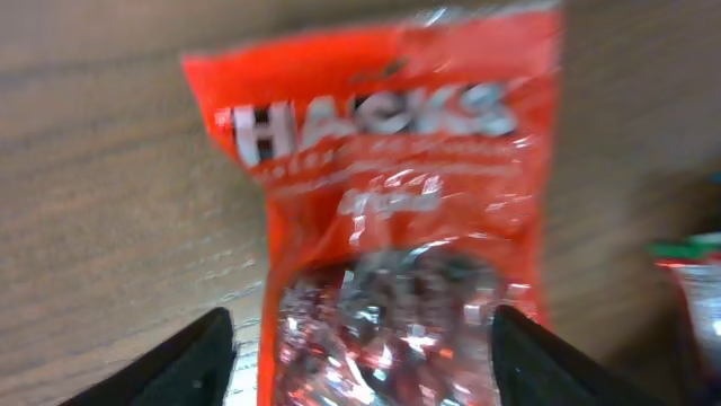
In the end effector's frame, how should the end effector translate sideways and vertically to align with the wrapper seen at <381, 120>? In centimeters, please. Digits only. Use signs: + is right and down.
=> 1, -5
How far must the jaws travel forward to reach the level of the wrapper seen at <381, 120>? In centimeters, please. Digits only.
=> 3
